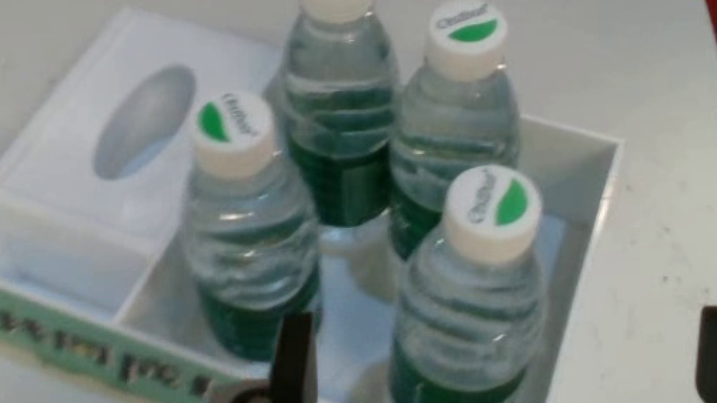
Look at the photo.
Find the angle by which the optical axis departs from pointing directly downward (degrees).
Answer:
35
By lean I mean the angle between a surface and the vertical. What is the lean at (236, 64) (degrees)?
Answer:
88
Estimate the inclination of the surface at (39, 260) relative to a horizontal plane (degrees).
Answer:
86
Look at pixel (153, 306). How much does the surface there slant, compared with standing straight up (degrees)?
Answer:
2
